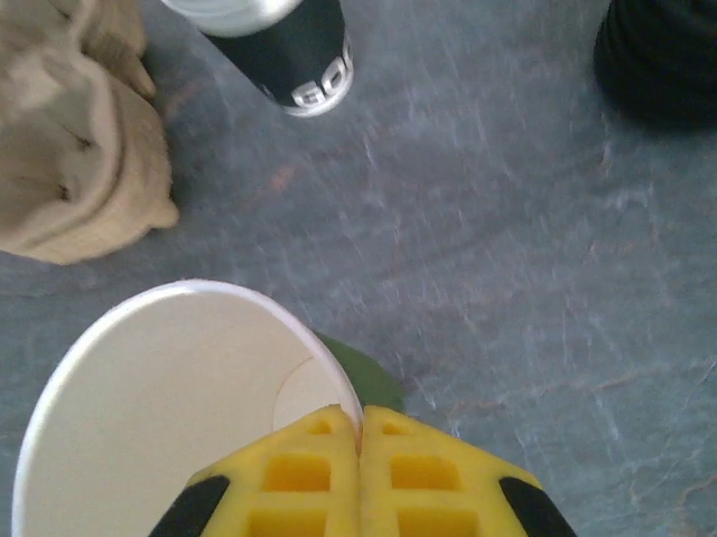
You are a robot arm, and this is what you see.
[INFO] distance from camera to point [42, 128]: 26.9 centimeters.
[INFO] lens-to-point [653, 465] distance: 20.6 centimeters.
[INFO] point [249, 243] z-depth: 28.5 centimeters.
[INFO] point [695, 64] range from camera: 17.9 centimeters.
